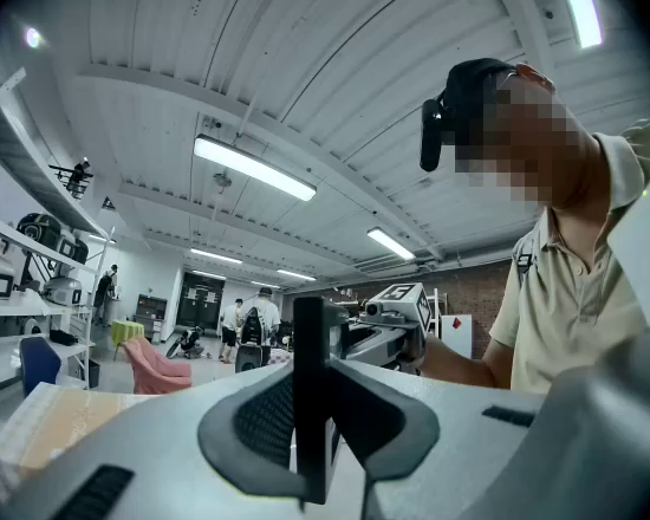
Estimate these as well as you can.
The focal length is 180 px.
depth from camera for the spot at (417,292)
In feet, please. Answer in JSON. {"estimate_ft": 0.8}
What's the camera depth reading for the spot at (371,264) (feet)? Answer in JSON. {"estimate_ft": 11.6}
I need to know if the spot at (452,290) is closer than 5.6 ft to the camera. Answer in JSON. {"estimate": false}
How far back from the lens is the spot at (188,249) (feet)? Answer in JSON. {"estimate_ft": 10.9}
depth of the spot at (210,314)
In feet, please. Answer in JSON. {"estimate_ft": 12.3}
